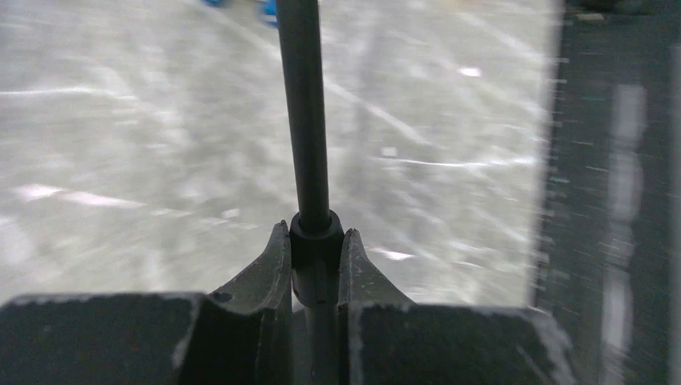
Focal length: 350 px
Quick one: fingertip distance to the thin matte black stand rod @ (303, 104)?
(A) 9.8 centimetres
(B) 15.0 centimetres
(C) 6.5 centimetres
(C) 6.5 centimetres
